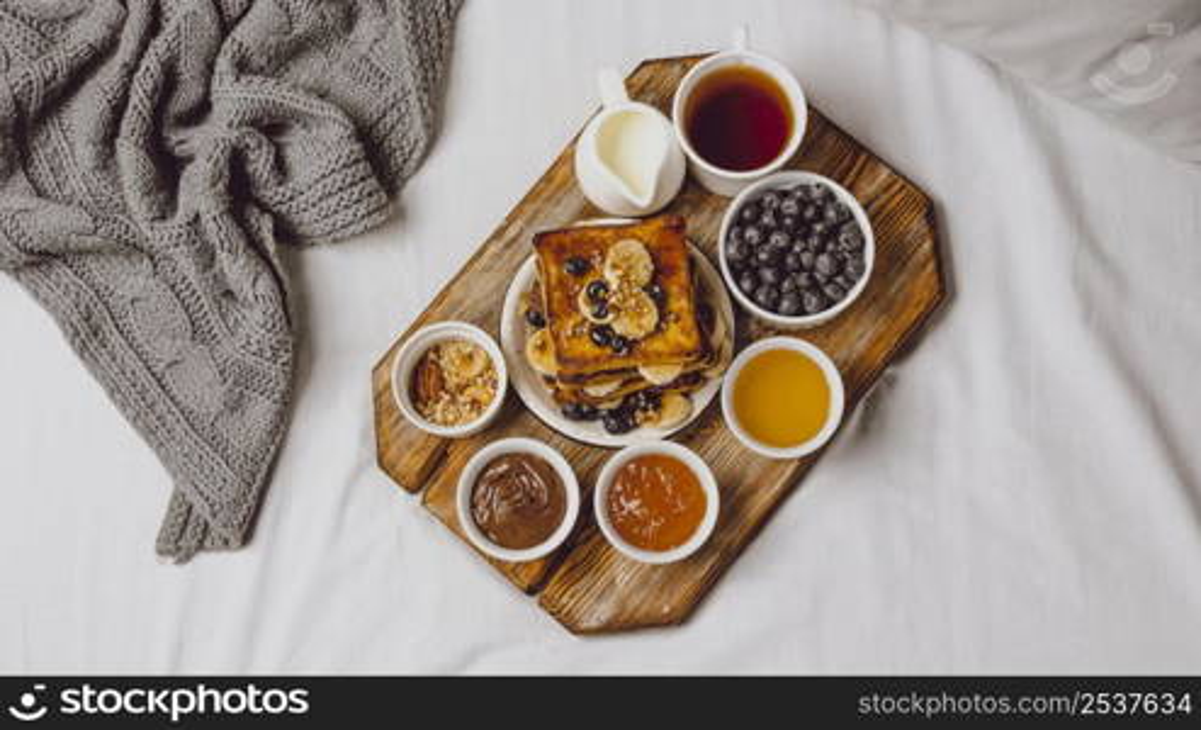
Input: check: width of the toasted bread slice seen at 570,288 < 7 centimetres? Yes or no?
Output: no
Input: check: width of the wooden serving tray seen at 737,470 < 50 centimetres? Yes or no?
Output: yes
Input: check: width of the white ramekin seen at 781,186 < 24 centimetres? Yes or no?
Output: yes
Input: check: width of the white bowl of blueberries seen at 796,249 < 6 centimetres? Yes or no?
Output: no
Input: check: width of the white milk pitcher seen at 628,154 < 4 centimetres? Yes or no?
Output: no
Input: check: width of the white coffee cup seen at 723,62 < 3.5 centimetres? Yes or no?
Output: no
